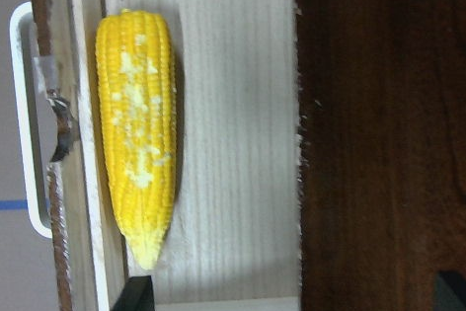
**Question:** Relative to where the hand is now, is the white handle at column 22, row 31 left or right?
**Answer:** Left

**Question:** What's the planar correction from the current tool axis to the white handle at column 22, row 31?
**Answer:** Left: 0.172 meters; up: 0.100 meters

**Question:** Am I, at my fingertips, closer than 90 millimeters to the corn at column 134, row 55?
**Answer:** No

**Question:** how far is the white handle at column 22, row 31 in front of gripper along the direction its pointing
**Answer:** 0.163 meters

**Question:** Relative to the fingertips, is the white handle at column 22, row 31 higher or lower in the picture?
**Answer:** Higher

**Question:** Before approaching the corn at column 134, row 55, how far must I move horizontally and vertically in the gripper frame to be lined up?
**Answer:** Left: 0.090 meters; up: 0.082 meters

